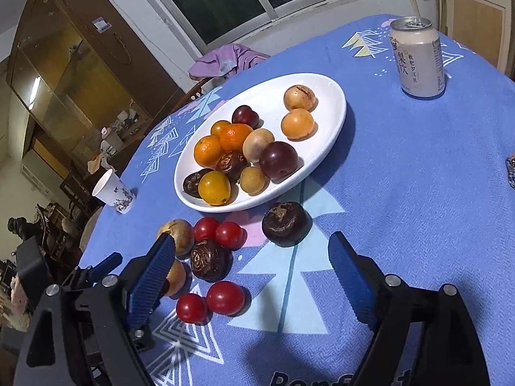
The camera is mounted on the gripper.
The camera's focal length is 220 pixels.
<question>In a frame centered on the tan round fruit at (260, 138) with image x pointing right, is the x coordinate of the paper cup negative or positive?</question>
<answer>negative</answer>
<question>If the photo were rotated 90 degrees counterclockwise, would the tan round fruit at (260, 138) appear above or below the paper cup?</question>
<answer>above</answer>
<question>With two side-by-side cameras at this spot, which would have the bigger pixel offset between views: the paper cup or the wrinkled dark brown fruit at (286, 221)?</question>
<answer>the wrinkled dark brown fruit</answer>
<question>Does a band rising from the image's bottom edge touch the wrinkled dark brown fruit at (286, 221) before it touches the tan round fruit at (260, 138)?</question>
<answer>yes</answer>
